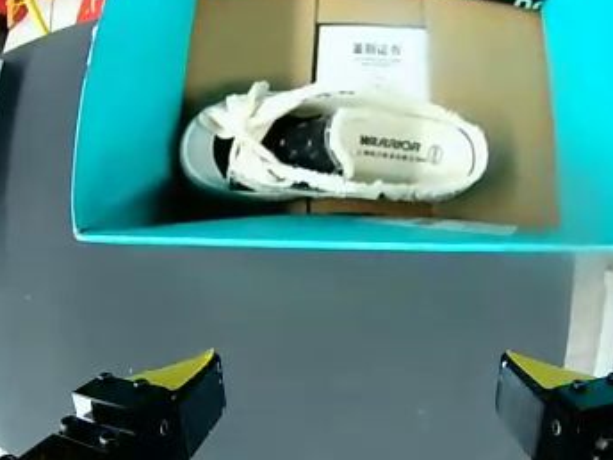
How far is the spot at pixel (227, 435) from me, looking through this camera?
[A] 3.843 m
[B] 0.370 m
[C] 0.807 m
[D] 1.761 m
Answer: B
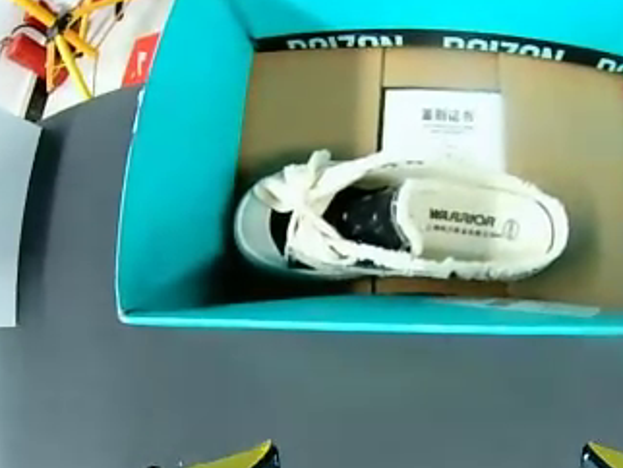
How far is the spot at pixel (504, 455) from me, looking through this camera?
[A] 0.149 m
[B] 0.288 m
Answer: B
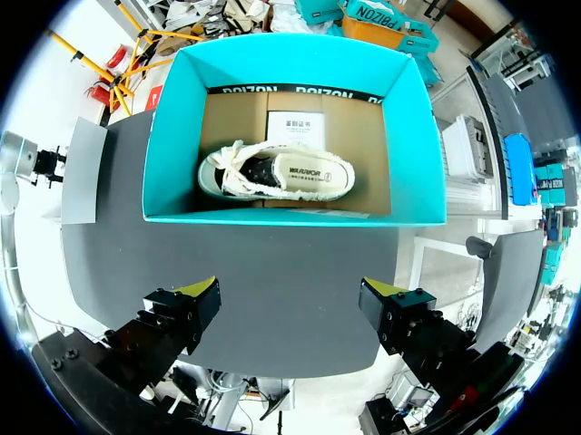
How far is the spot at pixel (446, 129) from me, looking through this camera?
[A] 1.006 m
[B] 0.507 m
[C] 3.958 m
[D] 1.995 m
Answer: B
